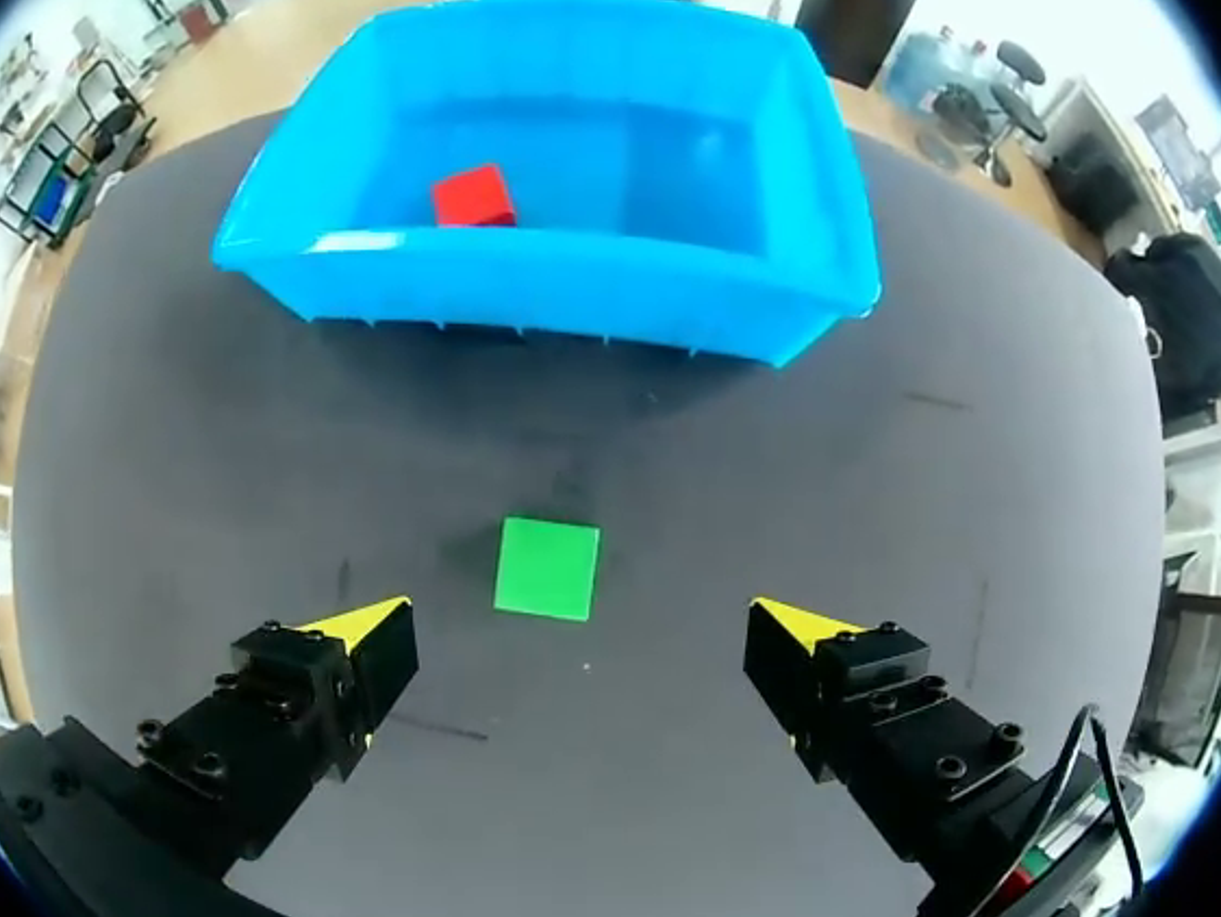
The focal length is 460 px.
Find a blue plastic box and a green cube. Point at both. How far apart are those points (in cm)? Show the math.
Blue plastic box: pixel (557, 290), depth: about 14.0 cm
Green cube: pixel (544, 568), depth: about 13.9 cm
Gap across the image: about 8.7 cm
Depth gap = 14.0 - 13.9 = 0.1 cm
Distance = sqrt(gap across the image^2 + depth gap^2) = sqrt(8.7^2 + 0.1^2) = 8.7 cm
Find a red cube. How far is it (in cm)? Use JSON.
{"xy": [474, 194], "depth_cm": 15.8}
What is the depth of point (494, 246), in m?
0.11
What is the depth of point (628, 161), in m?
0.20
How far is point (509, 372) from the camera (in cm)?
18.0
